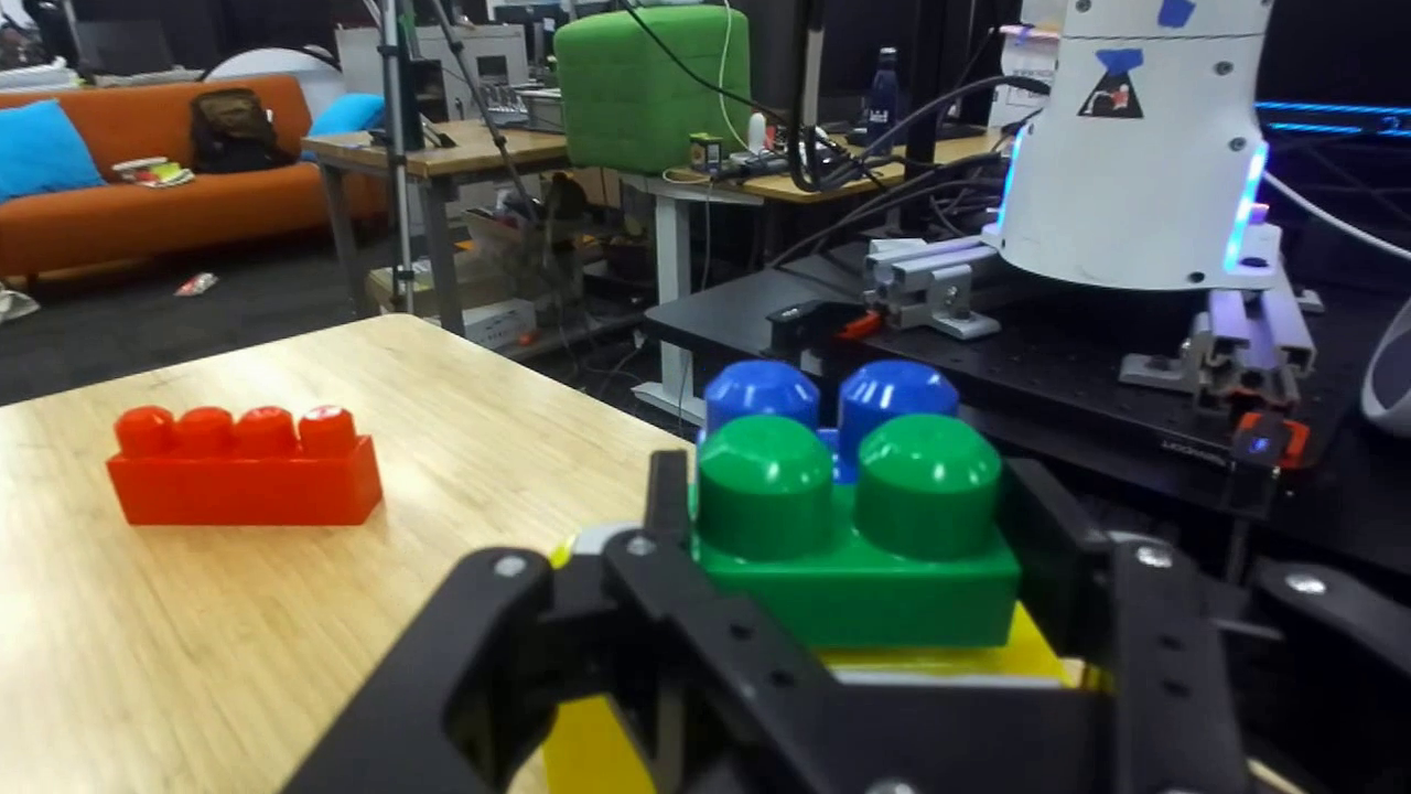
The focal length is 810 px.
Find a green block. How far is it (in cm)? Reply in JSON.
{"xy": [874, 560], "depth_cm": 14.7}
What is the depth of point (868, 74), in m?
2.63
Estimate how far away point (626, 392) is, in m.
2.62
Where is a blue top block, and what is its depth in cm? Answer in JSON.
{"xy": [894, 389], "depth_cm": 17.2}
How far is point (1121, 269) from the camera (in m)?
0.51
